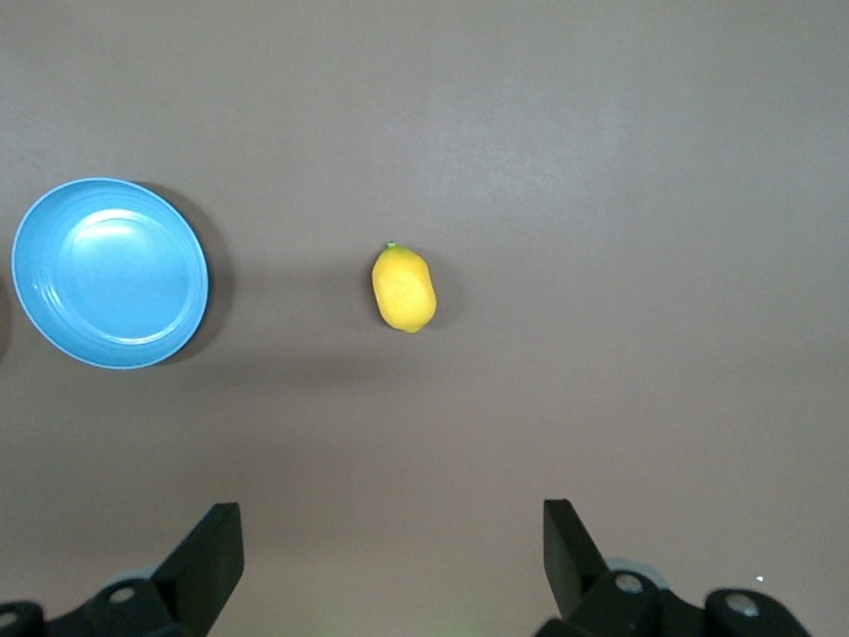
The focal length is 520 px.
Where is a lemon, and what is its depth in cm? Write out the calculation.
Location: (405, 295)
Edges: (392, 241), (414, 331)
Span in the image = sqrt((414 - 392)^2 + (331 - 241)^2) = 93 px
True span: about 9.5 cm
Depth = focal length * true span / span in the image = 520 * 9.5 / 93 = 53.1 cm
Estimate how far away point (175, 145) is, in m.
0.522
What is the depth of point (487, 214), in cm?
54.1
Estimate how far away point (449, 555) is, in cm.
62.7
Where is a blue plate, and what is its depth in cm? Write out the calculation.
Location: (110, 275)
Edges: (13, 273), (207, 273)
Span in the image = 207 - 13 = 194 px
True span: about 19.9 cm
Depth = focal length * true span / span in the image = 520 * 19.9 / 194 = 53.3 cm
